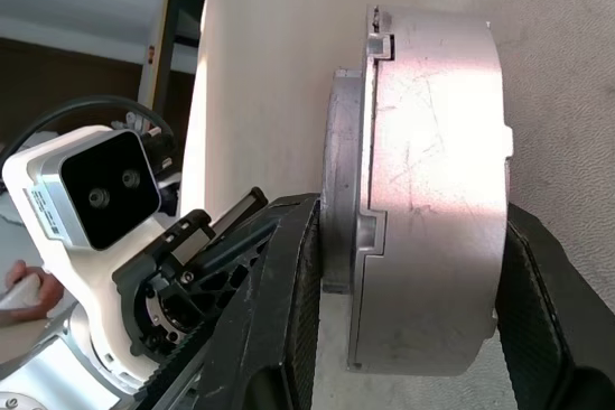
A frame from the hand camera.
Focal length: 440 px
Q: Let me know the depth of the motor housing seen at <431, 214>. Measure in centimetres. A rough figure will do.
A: 8 centimetres
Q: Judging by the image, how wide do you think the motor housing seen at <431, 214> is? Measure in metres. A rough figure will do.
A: 0.04 metres
